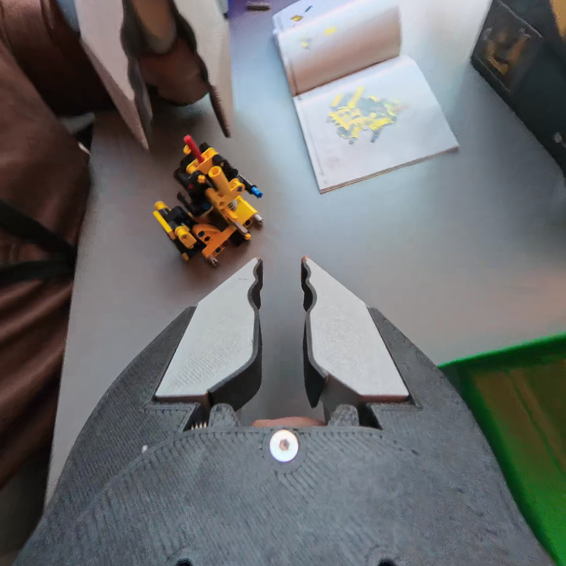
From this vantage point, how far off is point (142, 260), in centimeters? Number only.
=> 21.1
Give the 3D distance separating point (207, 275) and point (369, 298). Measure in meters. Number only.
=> 0.121
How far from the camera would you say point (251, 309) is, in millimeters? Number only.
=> 95
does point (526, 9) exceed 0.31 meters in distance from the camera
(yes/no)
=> No.
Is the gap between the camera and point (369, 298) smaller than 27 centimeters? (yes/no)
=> Yes.
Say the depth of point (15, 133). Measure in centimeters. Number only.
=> 20.9
